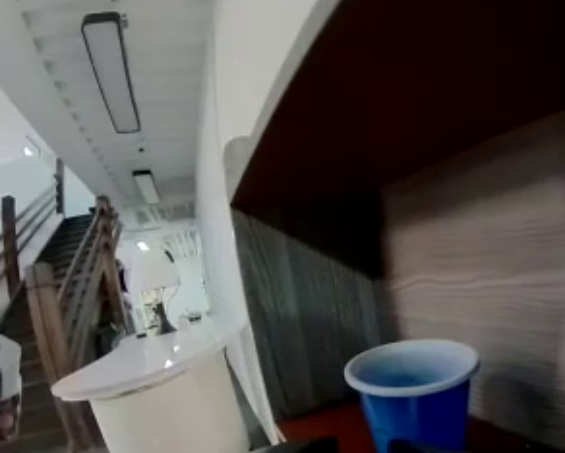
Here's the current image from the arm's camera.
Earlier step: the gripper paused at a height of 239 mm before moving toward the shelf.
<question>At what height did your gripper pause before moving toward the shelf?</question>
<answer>239 mm</answer>
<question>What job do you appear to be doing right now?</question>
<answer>Handling a cup at a shelf</answer>
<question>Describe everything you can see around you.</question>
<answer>A blue cup with a white rim sits in a wooden shelf compartment with a dark reddish surface above it. To the left is a white rounded table with a lamp on it, next to a staircase with wooden railings. Long light fixtures hang from a white ceiling.</answer>
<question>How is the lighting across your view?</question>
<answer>The room on the left is bright, while the inside of the shelf is partly in deep shadow.</answer>
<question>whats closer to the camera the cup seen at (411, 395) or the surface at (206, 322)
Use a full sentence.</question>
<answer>Of the surface at (206, 322) and the cup seen at (411, 395), the one nearer the lens is the cup seen at (411, 395).</answer>
